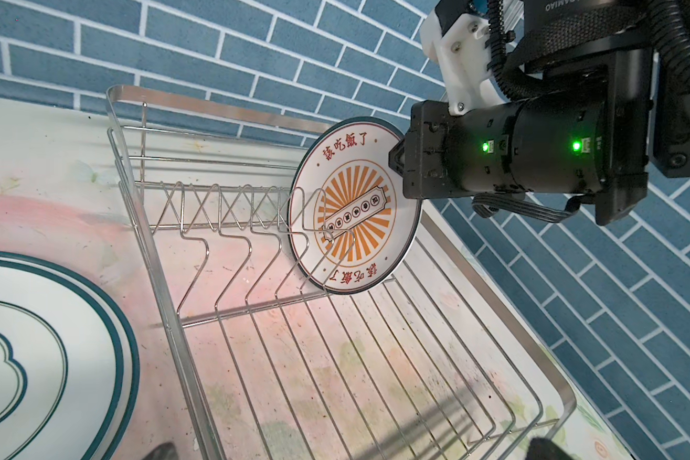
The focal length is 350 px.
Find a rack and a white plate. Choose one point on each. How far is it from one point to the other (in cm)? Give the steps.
Rack: pixel (362, 402), depth ≈ 35.3 cm
White plate: pixel (352, 216), depth ≈ 39.6 cm
Gap across the image ≈ 17.7 cm
Depth gap = 39.6 - 35.3 = 4.3 cm
Straight-line distance = sqrt(gap across the image^2 + depth gap^2) = sqrt(17.7^2 + 4.3^2) = 18.2 cm
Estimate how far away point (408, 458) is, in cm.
33.6
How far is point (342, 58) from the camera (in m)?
0.592
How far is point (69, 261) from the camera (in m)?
0.309
